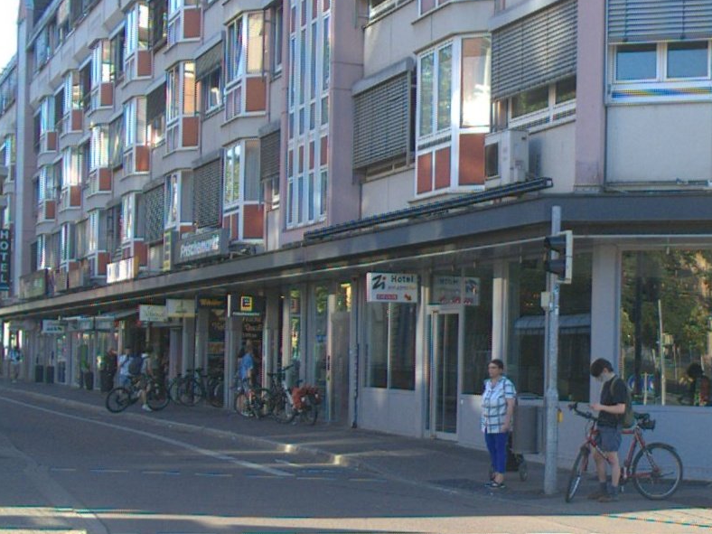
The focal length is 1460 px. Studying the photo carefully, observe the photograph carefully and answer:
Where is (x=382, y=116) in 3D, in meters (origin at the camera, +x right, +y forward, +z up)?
(0.53, 28.35, 2.77)

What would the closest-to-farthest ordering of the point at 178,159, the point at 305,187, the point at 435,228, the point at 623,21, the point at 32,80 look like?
the point at 623,21 → the point at 435,228 → the point at 305,187 → the point at 178,159 → the point at 32,80

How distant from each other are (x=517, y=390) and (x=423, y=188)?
727 cm

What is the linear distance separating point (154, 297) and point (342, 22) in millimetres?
20537

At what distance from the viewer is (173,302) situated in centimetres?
4236

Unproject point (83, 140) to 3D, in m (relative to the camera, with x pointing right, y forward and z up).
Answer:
(-10.91, 60.56, 4.83)

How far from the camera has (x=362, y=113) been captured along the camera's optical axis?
29.5 meters

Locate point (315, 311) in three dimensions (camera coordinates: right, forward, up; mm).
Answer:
(-887, 32878, -939)

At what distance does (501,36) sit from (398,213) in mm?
3395

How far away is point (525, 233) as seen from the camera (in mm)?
20663

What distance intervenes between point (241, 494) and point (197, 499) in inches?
26.7

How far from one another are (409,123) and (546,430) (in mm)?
9929

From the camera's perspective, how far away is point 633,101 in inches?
779

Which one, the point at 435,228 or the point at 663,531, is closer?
the point at 663,531

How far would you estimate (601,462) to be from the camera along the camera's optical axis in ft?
57.4

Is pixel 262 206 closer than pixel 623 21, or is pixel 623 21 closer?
pixel 623 21

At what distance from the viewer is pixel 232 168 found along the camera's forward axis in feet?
124

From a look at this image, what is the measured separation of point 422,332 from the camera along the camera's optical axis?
26596 mm

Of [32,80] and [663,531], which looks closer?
[663,531]

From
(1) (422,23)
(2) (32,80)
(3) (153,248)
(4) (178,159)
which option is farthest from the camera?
(2) (32,80)

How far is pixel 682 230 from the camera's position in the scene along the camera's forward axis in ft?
62.3

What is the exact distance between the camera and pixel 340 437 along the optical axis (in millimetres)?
26121

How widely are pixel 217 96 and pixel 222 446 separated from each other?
63.4ft
